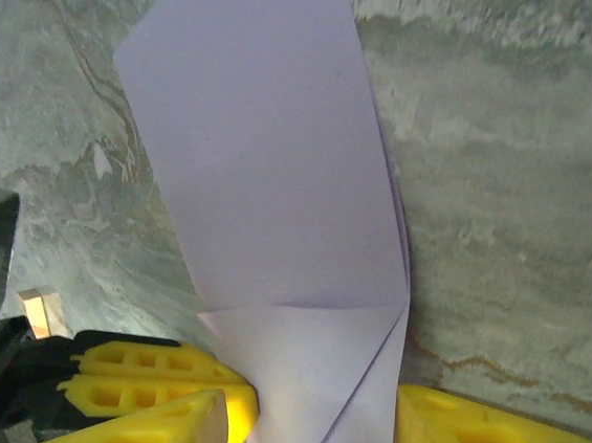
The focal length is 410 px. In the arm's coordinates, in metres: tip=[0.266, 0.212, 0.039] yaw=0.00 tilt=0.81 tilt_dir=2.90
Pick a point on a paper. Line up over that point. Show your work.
Paper: at (248, 93)
Going straight down, the gripper lands at: (372, 367)
Offset right in the image ≈ -0.044 m
Offset up in the image ≈ 0.073 m
Image right, in the arm's axes = (cos(yaw), sin(yaw)) = (cos(0.00), sin(0.00)) = (1.000, 0.000)
Image up, in the arm's axes = (-sin(yaw), cos(yaw)) = (0.000, 1.000)
Move = offset right · image right + offset up · image up = -0.044 · (1.000, 0.000) + 0.073 · (0.000, 1.000) = (-0.044, 0.073) m
New position = tip + move = (0.266, 0.212) + (-0.044, 0.073) = (0.222, 0.285) m
Length of the move = √((-0.044)² + 0.073²) = 0.085 m
Lined up to begin with (within 0.02 m)? 0.085 ≥ 0.02, so no
